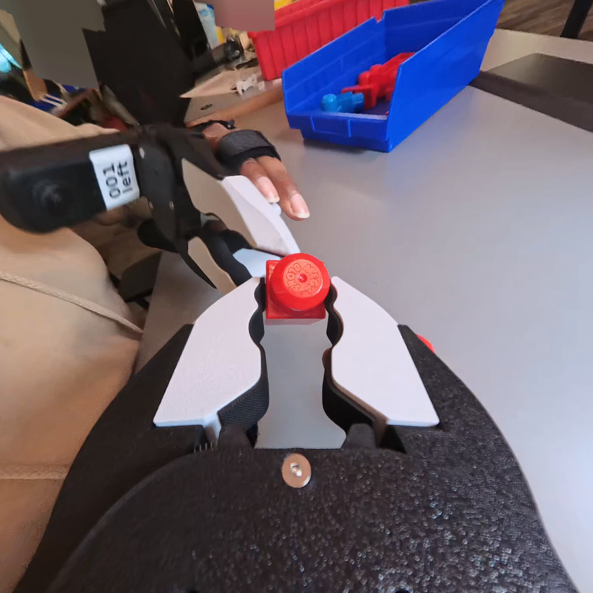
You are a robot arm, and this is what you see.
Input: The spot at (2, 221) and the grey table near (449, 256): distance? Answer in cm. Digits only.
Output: 39.2
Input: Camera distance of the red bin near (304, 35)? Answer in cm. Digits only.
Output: 62.1
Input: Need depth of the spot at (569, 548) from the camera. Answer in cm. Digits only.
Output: 12.2
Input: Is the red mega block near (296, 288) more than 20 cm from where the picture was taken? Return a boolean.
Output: False
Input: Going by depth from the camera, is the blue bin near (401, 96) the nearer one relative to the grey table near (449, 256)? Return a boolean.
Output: False
